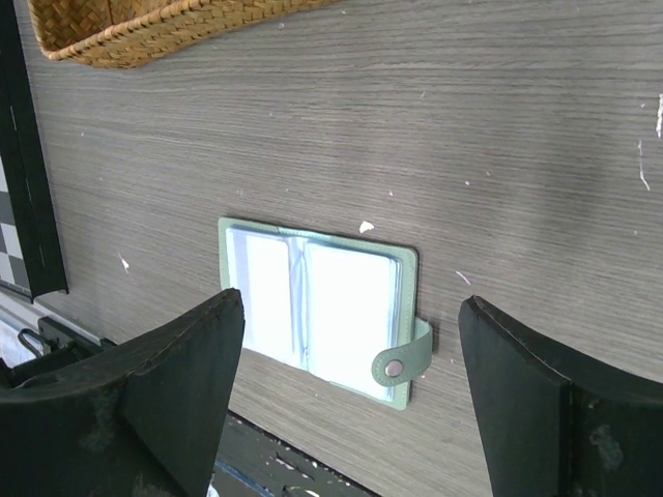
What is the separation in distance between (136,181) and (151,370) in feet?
1.151

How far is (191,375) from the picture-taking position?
0.344ft

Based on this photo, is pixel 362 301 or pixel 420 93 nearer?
pixel 420 93

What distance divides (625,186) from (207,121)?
0.268 metres

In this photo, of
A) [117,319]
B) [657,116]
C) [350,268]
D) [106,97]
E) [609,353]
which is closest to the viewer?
[657,116]

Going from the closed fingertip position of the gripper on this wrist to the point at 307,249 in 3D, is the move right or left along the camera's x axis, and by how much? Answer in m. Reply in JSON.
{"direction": "left", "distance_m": 0.022}

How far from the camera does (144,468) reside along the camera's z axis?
83 mm

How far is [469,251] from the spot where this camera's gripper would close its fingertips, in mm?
109

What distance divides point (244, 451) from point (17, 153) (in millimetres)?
373

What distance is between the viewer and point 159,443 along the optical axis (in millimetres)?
89

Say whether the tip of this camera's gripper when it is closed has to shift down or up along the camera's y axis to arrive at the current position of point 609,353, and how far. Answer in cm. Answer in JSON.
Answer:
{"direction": "down", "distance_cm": 3.3}

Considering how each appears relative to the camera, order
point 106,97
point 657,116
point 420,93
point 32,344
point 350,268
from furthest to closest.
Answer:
point 32,344 > point 106,97 > point 350,268 > point 420,93 > point 657,116

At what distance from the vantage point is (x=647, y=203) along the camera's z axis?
0.596 feet

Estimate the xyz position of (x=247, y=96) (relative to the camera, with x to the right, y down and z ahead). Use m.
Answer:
(-0.056, -0.101, 0.302)

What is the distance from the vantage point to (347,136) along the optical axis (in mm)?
262

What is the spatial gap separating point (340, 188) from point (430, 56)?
9.1 centimetres

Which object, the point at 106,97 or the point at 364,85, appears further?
the point at 106,97

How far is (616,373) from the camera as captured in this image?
0.080 m

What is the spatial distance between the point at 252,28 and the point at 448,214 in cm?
17.3

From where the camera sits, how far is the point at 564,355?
88 mm

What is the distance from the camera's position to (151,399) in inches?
3.38

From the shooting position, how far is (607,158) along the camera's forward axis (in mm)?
187

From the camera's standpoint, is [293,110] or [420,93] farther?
[293,110]

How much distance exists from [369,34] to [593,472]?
0.231 m

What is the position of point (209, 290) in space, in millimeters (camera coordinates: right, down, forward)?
(-99, 34, 374)

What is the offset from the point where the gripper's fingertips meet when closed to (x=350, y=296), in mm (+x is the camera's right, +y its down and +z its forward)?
(6, 12, 128)

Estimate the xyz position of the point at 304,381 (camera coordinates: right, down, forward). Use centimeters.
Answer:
(-2.0, 9.9, 33.4)
